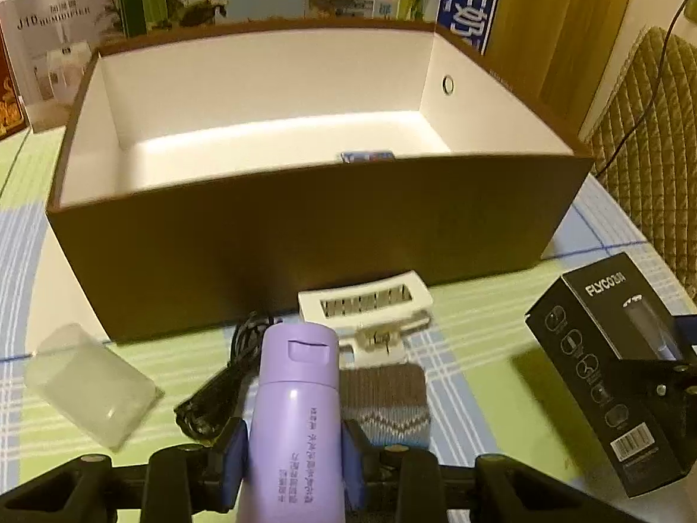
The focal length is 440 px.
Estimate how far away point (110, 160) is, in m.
0.354
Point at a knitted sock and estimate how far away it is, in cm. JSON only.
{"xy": [387, 407], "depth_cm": 22.4}
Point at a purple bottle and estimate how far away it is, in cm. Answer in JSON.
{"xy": [295, 419], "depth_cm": 13.5}
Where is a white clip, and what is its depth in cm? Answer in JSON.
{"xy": [366, 306], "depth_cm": 28.1}
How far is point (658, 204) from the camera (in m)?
0.631
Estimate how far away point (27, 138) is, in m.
0.426
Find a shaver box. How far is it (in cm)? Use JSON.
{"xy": [604, 372], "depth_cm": 18.2}
